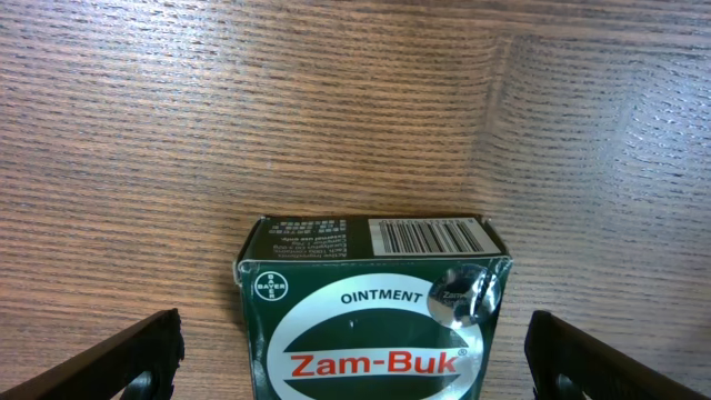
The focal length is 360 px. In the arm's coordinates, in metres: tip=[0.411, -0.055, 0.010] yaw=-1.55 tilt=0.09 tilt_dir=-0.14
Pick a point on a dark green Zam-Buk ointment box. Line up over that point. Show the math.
Dark green Zam-Buk ointment box: pixel (372, 311)
Going straight down, the gripper lands at: (353, 328)
Error right in the picture ≈ 0.004 m
Error up in the picture ≈ 0.010 m
Picture right, in the arm's axes = (cos(yaw), sin(yaw)) = (cos(-1.55), sin(-1.55)) = (0.021, -1.000)
Picture up, in the arm's axes = (-sin(yaw), cos(yaw)) = (1.000, 0.021)
Move = error right · picture right + error up · picture up = 0.004 · (0.021, -1.000) + 0.010 · (1.000, 0.021) = (0.010, -0.004) m
Goal = tip + move = (0.411, -0.055) + (0.010, -0.004) = (0.421, -0.059) m
Length of the move = √(0.010² + (-0.004)²) = 0.011 m
Already lined up (within 0.02 m)? 0.011 < 0.02, so yes
